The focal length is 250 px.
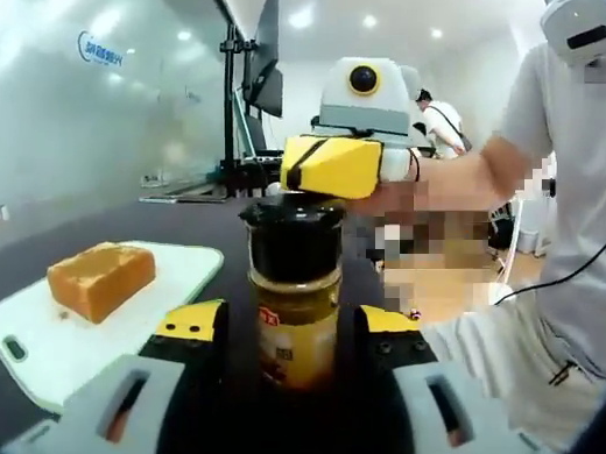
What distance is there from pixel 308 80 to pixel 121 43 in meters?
3.094

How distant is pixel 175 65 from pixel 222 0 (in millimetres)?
1124

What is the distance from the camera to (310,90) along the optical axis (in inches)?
125.48

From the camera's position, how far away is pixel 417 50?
2.357 meters

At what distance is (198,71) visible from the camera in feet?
4.103

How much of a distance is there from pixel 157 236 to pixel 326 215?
1.287 ft

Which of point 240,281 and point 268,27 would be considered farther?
point 268,27

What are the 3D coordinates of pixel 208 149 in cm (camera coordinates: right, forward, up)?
(-66.4, 157.5, 53.7)

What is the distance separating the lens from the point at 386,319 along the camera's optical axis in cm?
9.5

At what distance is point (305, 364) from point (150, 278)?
0.202m

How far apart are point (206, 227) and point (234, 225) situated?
55 mm

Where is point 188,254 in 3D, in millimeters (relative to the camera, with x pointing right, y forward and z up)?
(-151, 301, -39)

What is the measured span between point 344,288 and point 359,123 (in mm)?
151

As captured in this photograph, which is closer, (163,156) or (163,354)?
(163,354)

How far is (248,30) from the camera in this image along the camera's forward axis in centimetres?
200.9

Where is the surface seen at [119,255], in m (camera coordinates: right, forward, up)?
(-0.186, 0.200, -0.035)

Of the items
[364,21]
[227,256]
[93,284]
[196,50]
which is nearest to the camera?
[93,284]

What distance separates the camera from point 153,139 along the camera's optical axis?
89.5 cm

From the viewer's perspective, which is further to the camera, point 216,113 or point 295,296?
point 216,113

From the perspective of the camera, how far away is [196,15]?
40.34 inches

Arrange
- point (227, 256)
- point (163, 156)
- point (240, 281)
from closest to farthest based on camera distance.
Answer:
1. point (240, 281)
2. point (227, 256)
3. point (163, 156)

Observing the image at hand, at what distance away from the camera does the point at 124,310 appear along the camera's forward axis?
0.166 metres

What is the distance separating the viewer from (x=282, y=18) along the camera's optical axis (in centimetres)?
185.2
